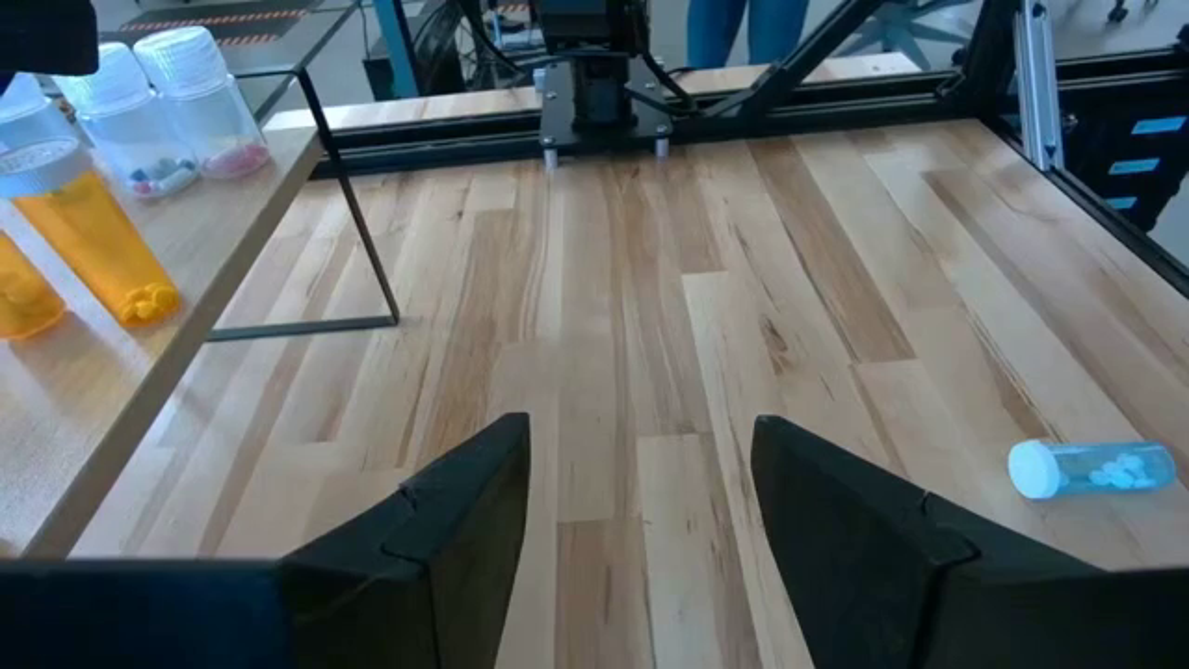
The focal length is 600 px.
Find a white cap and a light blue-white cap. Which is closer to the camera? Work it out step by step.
White cap: at (179, 54), depth ≈ 26.1 cm
Light blue-white cap: at (43, 164), depth ≈ 17.7 cm
Comparison: 17.7 < 26.1
Closer to the camera: light blue-white cap
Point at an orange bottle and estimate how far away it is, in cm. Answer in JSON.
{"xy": [30, 303], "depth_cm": 20.6}
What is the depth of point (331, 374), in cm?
39.5
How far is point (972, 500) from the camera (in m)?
0.292
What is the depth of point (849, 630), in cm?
7.6
